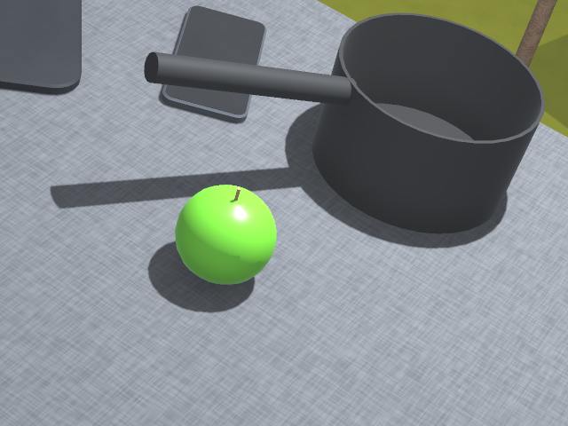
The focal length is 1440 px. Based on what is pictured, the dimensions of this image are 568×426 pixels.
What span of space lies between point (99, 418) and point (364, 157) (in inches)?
12.47

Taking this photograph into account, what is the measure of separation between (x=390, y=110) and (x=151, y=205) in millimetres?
265

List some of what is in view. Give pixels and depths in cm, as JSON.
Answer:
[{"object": "phone", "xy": [217, 44], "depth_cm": 125.3}]

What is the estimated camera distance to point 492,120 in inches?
48.16

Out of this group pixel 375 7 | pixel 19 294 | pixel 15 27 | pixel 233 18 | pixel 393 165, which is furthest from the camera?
pixel 375 7

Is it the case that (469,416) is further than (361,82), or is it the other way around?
(361,82)

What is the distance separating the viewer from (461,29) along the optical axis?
47.48 inches

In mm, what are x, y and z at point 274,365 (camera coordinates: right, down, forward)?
(-6, 104, 991)

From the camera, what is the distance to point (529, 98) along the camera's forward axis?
1.17 m

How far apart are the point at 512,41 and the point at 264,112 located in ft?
5.89

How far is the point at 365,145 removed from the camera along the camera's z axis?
110.8cm

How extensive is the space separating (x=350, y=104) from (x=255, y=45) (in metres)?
0.19

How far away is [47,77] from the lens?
1157mm

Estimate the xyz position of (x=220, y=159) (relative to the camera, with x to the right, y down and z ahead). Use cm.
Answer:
(-5.0, -4.3, 114.7)

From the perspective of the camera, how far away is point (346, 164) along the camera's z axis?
44.50 inches

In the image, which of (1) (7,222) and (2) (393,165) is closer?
(1) (7,222)

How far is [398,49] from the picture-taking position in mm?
1218

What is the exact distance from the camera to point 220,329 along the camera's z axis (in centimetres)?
100.4
